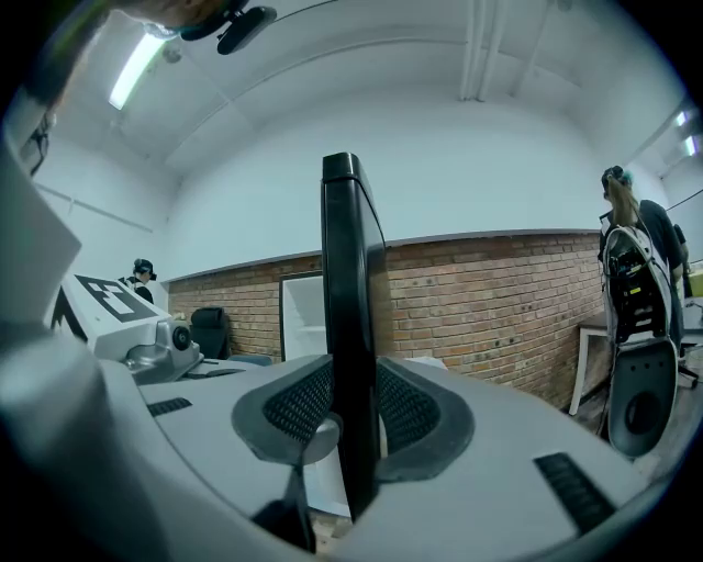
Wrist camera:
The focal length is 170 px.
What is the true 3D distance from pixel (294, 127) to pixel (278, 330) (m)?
roughly 1.846m
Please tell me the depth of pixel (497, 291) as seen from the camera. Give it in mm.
roughly 820mm
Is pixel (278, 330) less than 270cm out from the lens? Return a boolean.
true
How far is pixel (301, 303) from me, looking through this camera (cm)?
roughly 72.2cm
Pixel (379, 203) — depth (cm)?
roughly 93.7cm
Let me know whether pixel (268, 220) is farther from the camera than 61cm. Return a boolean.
true
